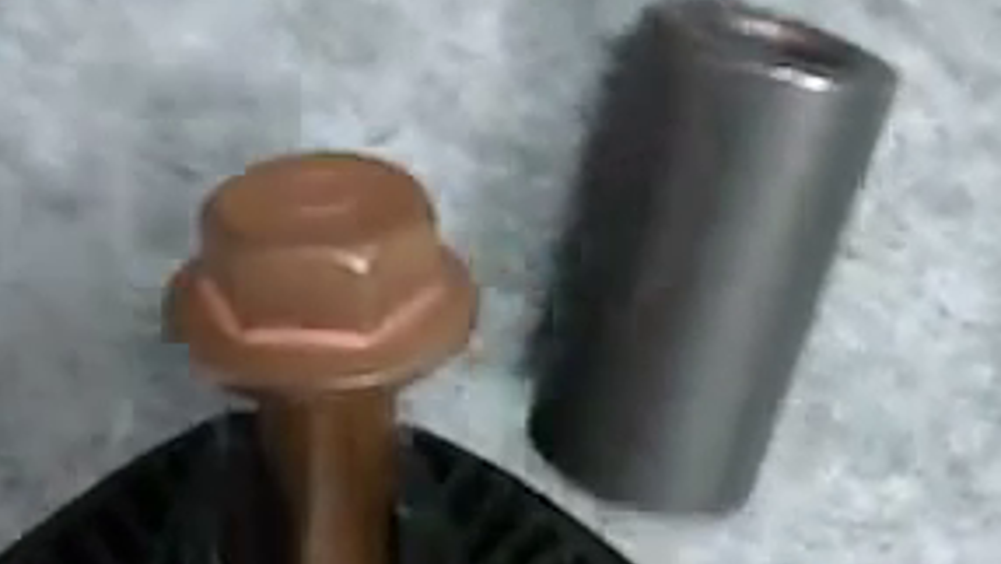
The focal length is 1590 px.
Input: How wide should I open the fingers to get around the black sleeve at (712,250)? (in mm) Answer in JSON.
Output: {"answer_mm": 20}
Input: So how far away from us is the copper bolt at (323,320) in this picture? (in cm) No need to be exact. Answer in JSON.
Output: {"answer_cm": 11}
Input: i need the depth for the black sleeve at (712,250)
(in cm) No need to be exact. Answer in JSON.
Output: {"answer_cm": 11}
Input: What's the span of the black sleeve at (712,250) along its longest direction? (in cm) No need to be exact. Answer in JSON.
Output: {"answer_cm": 4}
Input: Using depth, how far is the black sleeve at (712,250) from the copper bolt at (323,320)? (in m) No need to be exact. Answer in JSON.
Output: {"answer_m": 0.03}
